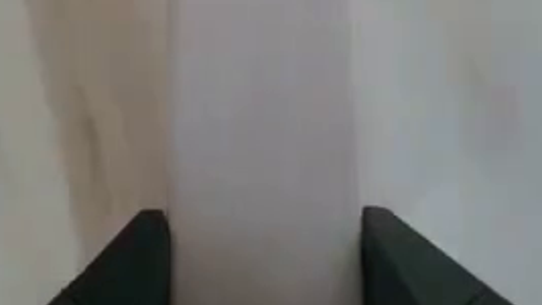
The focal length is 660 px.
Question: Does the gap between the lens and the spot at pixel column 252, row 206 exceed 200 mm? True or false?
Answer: false

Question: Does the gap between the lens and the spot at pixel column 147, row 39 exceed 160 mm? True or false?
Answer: true

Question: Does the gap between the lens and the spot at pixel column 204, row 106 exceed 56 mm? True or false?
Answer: true

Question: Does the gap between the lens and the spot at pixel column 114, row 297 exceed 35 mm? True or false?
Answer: true

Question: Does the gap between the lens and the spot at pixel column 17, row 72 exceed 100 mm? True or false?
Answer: true

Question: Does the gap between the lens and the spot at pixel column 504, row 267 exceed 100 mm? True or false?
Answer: true

